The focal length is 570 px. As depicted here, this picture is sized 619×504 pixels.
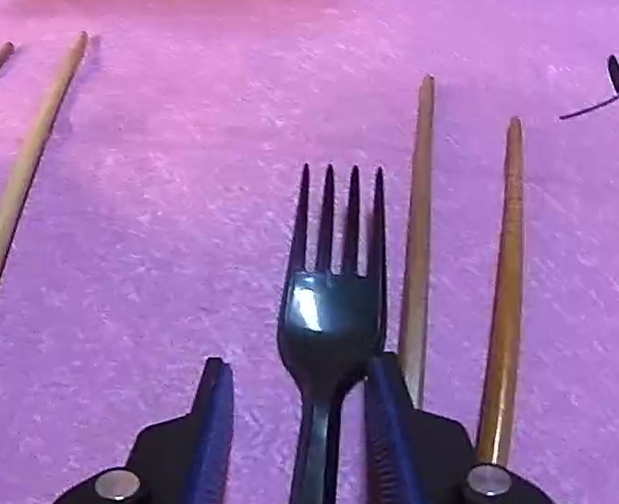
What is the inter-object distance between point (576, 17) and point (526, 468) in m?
0.172

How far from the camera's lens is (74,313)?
5.64 inches

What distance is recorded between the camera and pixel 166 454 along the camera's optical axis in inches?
3.41

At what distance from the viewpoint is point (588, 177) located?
0.510ft

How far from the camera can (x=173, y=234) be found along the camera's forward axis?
0.154m

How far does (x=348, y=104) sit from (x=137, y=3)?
0.356 ft

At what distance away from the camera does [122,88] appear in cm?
18.7

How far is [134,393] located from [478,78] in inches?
5.64

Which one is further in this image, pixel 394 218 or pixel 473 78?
pixel 473 78

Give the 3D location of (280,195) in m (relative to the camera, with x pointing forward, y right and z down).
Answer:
(0.158, -0.008, -0.016)

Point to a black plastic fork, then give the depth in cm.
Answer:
(329, 296), 13.8 cm

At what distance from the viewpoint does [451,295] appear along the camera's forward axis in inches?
5.50

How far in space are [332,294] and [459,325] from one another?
32 millimetres

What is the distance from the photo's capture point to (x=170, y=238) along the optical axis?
153 mm

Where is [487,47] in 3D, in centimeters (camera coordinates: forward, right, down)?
(18.6, 6.4, -7.2)

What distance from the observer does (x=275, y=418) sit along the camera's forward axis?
0.127 m

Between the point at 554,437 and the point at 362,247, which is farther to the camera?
the point at 362,247
